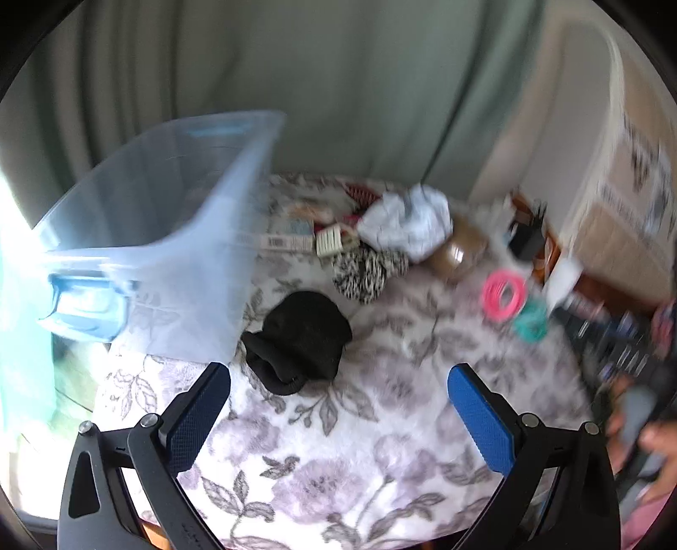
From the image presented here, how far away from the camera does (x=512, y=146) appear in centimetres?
40.6

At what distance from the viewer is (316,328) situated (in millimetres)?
214

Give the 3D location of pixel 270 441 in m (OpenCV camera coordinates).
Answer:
(-0.054, 0.125, 0.180)

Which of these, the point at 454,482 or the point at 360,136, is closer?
the point at 454,482

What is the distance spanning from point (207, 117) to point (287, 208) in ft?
0.630

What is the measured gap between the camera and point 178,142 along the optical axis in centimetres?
30.2

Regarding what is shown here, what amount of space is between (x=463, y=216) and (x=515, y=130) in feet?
0.804

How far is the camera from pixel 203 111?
34.2 cm

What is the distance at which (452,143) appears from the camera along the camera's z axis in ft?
1.415

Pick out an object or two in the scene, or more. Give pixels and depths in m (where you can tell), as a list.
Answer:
- black sock (300, 338): 0.206 m
- clear plastic bin (169, 236)

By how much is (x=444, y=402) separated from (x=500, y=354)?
4.00 inches

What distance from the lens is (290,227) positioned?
0.339 metres

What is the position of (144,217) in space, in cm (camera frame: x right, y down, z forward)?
(-29.8, -10.9, 31.0)

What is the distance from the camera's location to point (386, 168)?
1.663ft

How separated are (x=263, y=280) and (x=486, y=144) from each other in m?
0.511

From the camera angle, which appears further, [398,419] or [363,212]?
[363,212]

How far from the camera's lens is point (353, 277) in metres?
0.290

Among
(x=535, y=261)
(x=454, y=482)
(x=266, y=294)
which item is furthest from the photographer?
(x=535, y=261)
